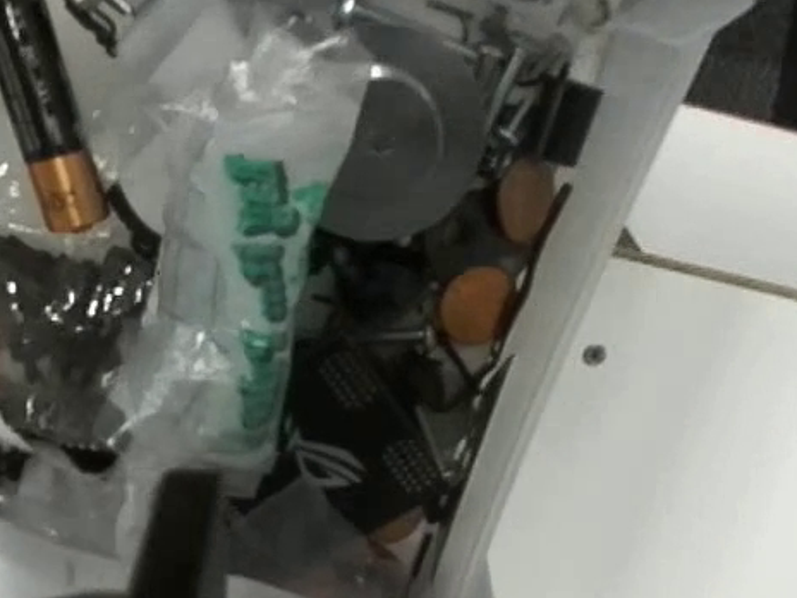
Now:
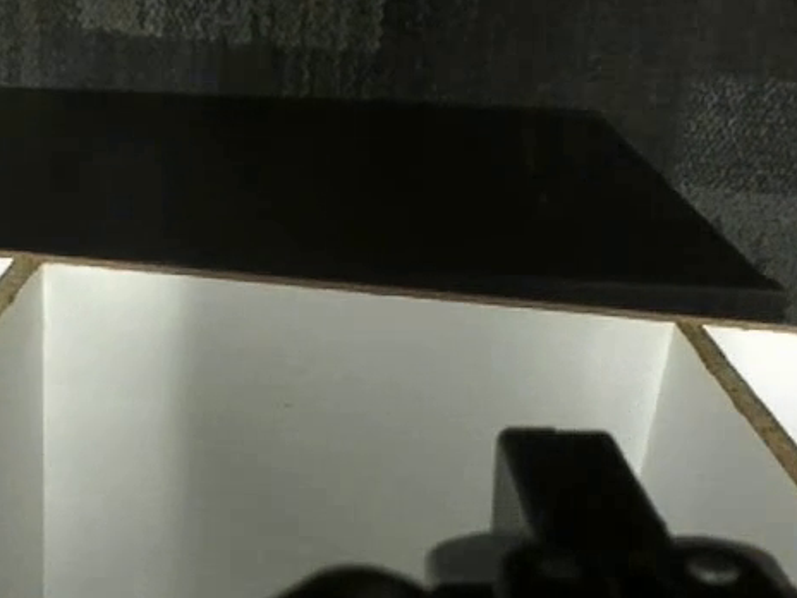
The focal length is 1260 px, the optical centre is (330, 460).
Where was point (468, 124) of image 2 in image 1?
out of view
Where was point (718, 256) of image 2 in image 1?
hidden
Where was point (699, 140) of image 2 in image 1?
out of view
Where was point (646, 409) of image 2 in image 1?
hidden
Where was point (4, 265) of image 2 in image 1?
out of view
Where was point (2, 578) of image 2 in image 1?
out of view
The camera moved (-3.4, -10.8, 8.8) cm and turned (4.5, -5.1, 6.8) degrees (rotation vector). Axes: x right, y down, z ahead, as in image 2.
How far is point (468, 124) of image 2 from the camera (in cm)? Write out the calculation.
In image 1: out of view, so can't triangulate
Depth ≈ 94.5 cm
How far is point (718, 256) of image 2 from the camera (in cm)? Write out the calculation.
In image 1: hidden, so can't triangulate
Depth ≈ 63.2 cm
